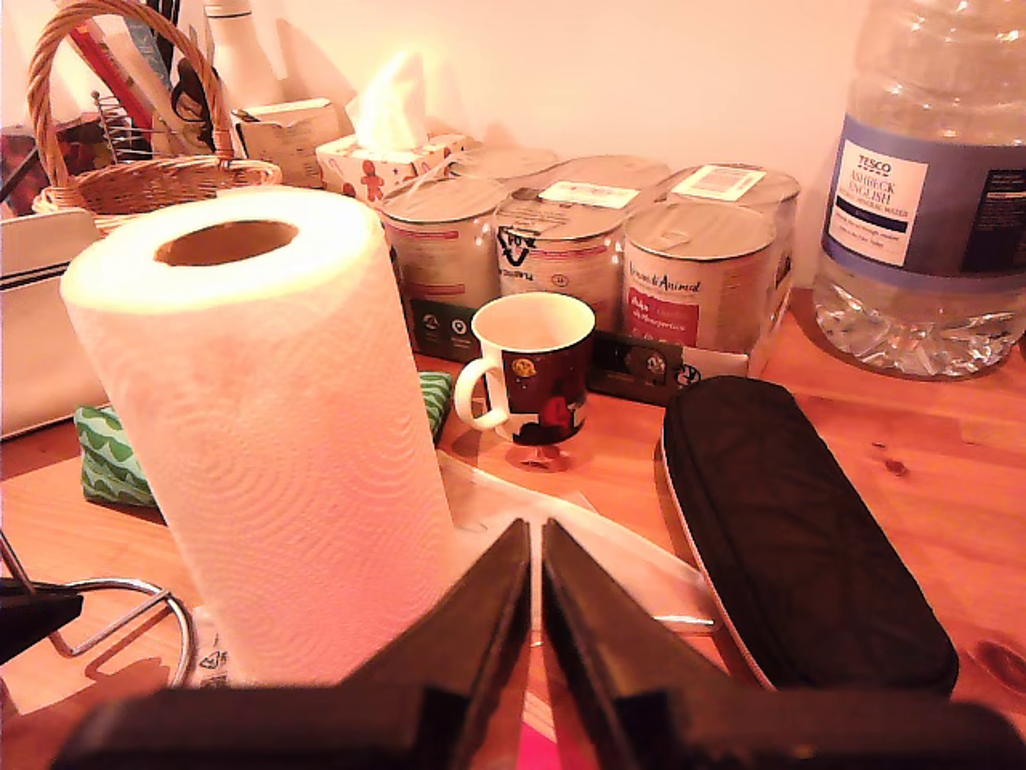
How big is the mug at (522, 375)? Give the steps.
True size ~ 10.7 cm
Opposite edges: (515, 442), (532, 292)
Size in pixels = sqrt((532 - 515)**2 + (442 - 292)**2) = 151 px
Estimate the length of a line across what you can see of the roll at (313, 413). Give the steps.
True size ~ 10.4 cm
Opposite edges: (153, 488), (414, 367)
Size in pixels = sqrt((414 - 153)**2 + (488 - 367)**2) = 288 px
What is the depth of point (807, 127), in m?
0.603
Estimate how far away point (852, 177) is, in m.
0.522
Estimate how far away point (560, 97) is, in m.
0.673
